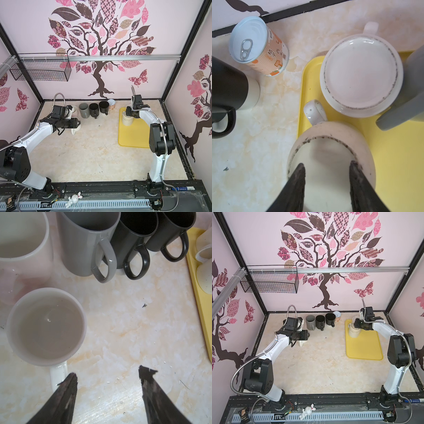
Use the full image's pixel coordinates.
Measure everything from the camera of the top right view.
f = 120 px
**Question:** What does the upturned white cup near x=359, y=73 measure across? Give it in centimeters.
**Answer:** 8.0cm

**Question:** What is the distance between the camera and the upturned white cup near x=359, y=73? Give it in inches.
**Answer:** 4.6in

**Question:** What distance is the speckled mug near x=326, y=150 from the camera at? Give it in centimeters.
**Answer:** 10.1cm

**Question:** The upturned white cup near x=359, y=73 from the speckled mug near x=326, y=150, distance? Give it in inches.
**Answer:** 2.9in

